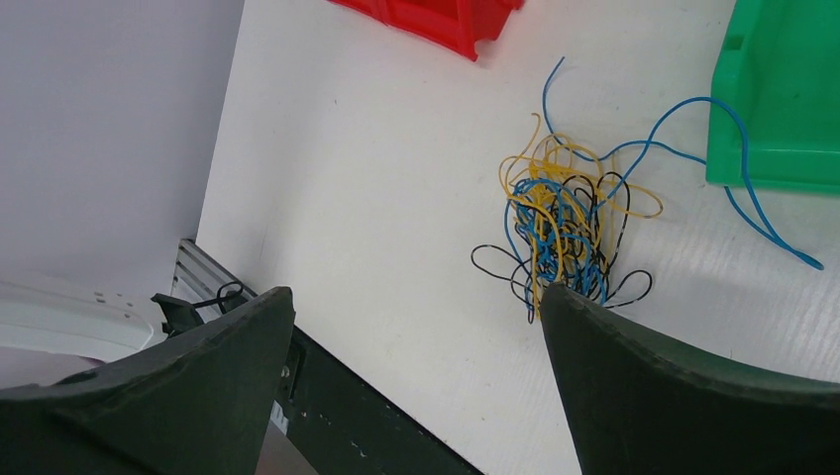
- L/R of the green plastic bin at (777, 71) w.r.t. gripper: Right
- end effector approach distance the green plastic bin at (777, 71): 14.7 cm
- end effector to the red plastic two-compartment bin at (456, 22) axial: 26.6 cm
